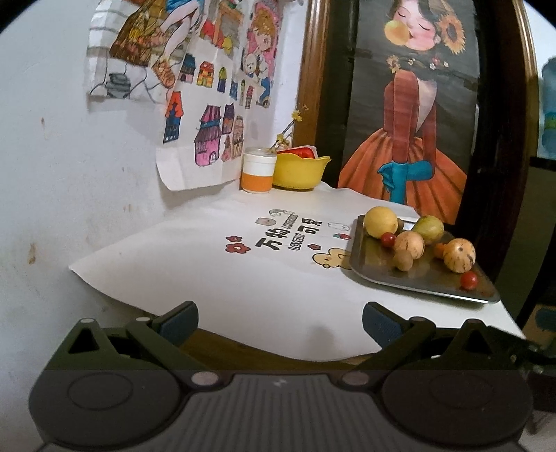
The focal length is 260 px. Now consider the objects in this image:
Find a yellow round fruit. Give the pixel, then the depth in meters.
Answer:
(380, 222), 0.396 meters

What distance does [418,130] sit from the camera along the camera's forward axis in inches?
35.72

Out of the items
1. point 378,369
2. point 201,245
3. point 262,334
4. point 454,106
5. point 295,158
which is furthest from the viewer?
point 454,106

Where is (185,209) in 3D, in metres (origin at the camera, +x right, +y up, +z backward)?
(-0.161, 0.054, -0.416)

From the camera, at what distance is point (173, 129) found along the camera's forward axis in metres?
0.337

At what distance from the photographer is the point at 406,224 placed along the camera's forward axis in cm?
49.6

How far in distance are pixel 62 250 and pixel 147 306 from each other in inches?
4.87

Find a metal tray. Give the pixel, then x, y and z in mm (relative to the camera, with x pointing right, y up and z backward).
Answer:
[378,278], at (105, -39, -258)

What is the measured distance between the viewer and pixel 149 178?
1.035 feet

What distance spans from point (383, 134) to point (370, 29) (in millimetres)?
504

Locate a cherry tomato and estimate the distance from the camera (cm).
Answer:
(468, 280), 25.9 cm

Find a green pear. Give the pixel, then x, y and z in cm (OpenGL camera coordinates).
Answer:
(428, 225), at (25.4, 2.6, -39.0)

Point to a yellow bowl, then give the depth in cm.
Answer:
[299,171], 66.1 cm

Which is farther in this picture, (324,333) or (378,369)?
(324,333)

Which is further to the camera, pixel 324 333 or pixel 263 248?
pixel 263 248

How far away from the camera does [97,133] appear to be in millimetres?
207

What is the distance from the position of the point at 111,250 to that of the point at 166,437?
0.273 meters

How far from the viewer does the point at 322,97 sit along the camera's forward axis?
31.76 inches

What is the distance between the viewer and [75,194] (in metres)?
0.201

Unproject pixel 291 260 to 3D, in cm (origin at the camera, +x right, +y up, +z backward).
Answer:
(1.3, -2.2, -30.3)

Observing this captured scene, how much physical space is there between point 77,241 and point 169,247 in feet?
0.370

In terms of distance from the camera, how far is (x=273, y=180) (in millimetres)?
699
